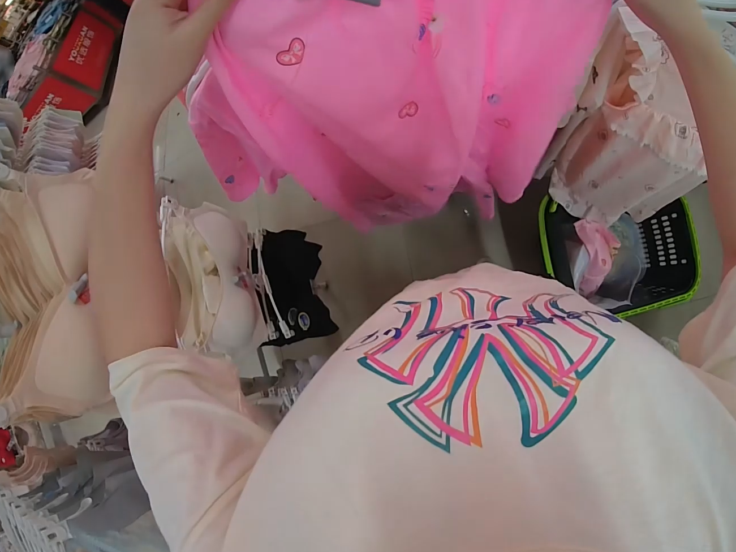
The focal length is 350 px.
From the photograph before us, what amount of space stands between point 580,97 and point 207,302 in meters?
0.708

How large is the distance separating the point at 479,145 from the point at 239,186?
0.361 m

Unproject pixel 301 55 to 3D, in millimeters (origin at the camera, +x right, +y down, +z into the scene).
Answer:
(-53, -158, 209)

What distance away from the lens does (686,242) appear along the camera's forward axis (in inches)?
28.38

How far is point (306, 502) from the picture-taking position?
15.2 cm

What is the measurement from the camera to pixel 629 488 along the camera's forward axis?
110 mm

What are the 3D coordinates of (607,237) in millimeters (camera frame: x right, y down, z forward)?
(633, -121, 766)

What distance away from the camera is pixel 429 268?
1306mm

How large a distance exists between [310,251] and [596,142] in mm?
829

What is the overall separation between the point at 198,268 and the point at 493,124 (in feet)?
1.733

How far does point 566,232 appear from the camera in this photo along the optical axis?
0.789 meters

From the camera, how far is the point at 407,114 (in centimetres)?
32.4

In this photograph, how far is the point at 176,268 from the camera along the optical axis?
60.7 centimetres

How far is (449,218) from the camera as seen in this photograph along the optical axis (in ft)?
4.336

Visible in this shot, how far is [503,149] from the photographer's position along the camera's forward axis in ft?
1.481

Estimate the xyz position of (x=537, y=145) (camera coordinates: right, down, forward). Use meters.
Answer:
(0.220, -0.183, 0.406)
